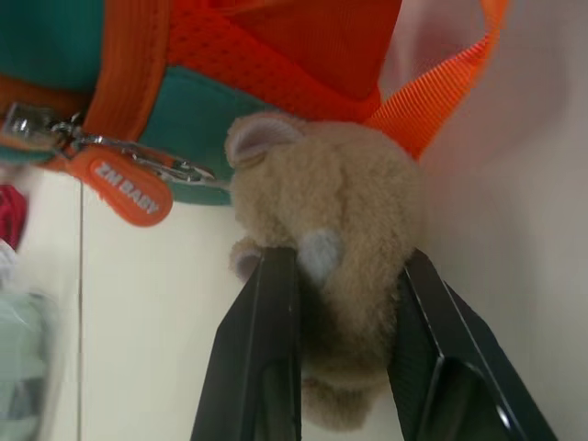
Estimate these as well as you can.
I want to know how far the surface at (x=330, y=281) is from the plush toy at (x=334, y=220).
12 millimeters.
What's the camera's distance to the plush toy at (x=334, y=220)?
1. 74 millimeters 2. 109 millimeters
1
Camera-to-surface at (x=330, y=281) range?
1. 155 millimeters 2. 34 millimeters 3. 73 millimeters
3
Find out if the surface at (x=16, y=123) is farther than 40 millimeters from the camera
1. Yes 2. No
1
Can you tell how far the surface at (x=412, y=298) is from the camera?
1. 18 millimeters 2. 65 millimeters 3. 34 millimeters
2
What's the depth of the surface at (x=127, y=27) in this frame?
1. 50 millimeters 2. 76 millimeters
2
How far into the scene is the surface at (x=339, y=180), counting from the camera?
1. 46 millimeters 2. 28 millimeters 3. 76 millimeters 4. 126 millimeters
3
